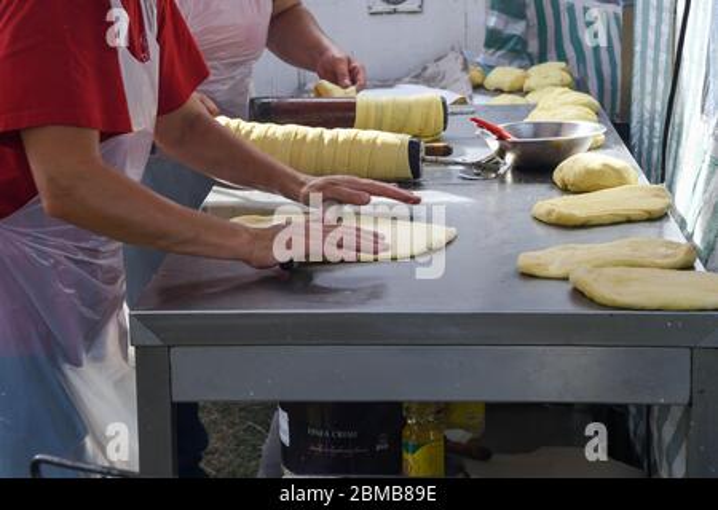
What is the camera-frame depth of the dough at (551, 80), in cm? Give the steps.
Opposite edges: (524, 84), (573, 78)
Real size parallel to the image plane ~ 18.9 cm
Size in the image = sqrt((573 - 524)**2 + (84 - 78)**2) = 49 px
Focal length ~ 1120 px
Depth = focal length * real size / size in the image = 1120 * 18.9 / 49 = 432.0 cm
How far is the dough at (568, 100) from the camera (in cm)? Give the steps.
Opposite edges: (536, 100), (600, 105)
Real size parallel to the image plane ~ 19.5 cm
Size in the image = sqrt((600 - 536)**2 + (105 - 100)**2) = 64 px
Depth = focal length * real size / size in the image = 1120 * 19.5 / 64 = 341.2 cm
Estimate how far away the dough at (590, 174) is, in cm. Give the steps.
Opposite edges: (552, 181), (633, 166)
Real size parallel to the image plane ~ 17.9 cm
Size in the image = sqrt((633 - 552)**2 + (181 - 166)**2) = 82 px
Depth = focal length * real size / size in the image = 1120 * 17.9 / 82 = 244.5 cm
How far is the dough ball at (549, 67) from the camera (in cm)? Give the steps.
Opposite edges: (528, 69), (570, 68)
Real size parallel to the image plane ~ 16.6 cm
Size in the image = sqrt((570 - 528)**2 + (69 - 68)**2) = 42 px
Depth = focal length * real size / size in the image = 1120 * 16.6 / 42 = 442.7 cm
